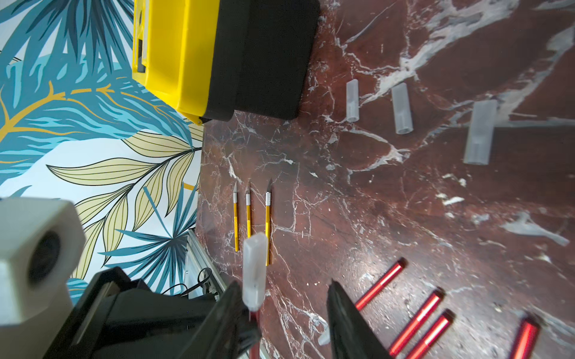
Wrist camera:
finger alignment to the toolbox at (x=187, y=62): 8.5cm left, 9.2cm up
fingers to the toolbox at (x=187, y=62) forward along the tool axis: 13.7cm
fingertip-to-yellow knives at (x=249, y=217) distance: 29.7cm
